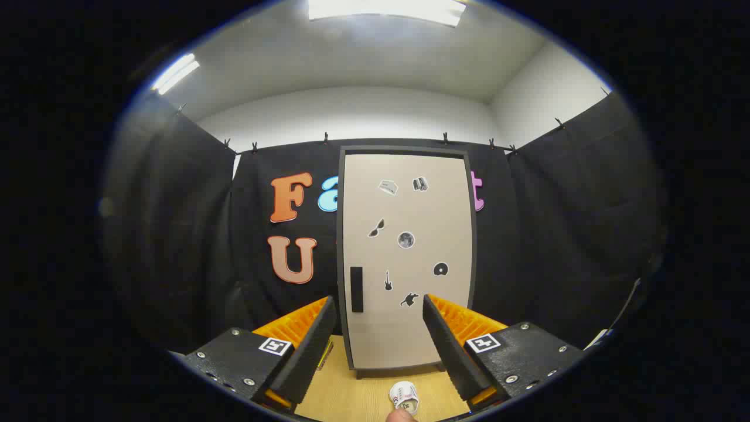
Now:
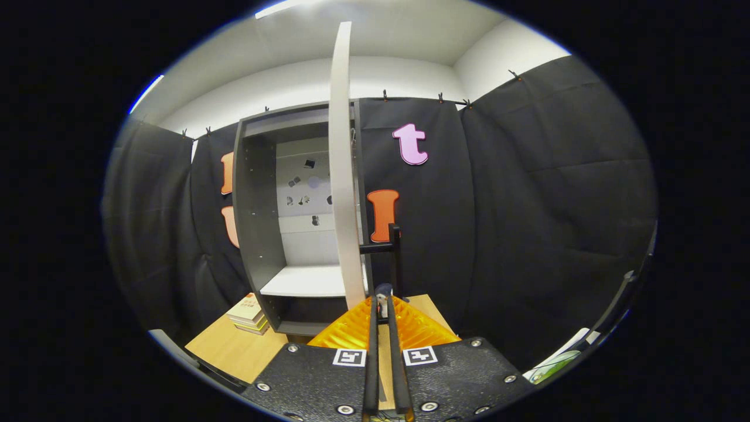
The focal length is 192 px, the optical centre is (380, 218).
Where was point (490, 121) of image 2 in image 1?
[535, 167]
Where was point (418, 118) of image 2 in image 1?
[474, 164]
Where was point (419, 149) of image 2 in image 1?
[477, 196]
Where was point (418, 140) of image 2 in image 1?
[477, 188]
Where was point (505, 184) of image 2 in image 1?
[544, 228]
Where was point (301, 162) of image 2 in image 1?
hidden
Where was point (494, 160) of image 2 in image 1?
[536, 206]
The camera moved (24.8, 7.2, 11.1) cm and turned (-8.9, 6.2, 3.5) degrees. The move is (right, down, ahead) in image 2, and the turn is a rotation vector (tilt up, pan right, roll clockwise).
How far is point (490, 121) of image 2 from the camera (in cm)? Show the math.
In image 1: (535, 167)
Lens distortion: too large to triangulate
Depth by eye ≈ 85.1 cm
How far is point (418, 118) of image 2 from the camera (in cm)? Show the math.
In image 1: (474, 164)
Lens distortion: too large to triangulate
Depth by eye ≈ 95.3 cm
